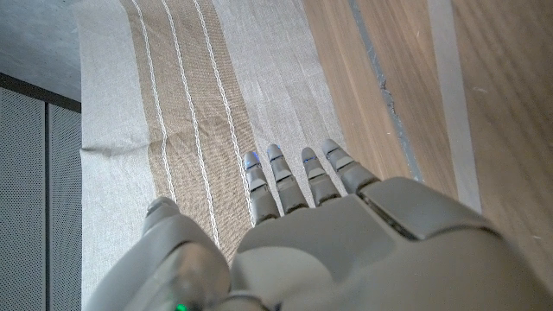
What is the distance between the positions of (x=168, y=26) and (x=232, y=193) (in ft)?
1.957

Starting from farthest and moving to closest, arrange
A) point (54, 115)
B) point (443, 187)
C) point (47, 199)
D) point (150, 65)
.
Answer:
1. point (54, 115)
2. point (47, 199)
3. point (150, 65)
4. point (443, 187)

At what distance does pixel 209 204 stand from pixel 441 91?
1.691 ft

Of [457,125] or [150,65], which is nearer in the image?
[457,125]

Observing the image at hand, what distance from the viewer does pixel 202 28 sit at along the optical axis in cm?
63.8

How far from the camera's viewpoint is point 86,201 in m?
0.619

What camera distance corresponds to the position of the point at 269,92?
555 millimetres

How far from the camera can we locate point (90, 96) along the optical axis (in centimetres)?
69.7

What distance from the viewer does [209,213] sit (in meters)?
0.528

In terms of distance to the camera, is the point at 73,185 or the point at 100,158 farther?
the point at 73,185

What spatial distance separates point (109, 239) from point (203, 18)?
70.8 centimetres

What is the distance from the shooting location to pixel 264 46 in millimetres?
581

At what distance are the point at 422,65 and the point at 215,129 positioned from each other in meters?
0.500

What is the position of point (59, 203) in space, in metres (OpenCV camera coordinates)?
(-1.175, 0.219, 1.061)

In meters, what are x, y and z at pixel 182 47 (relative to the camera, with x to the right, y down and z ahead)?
(-0.300, -0.349, 0.645)

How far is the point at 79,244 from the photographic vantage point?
3.361 ft

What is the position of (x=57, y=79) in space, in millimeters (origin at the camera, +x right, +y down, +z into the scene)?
(-1271, -442, 1139)

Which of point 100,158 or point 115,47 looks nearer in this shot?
point 100,158

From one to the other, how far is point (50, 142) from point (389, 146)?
5.572ft

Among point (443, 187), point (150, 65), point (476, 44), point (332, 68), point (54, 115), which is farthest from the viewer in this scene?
point (54, 115)

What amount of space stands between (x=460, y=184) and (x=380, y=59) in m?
0.145

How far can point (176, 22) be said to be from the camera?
26.27 inches

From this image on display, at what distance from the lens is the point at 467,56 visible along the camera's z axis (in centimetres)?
12.0
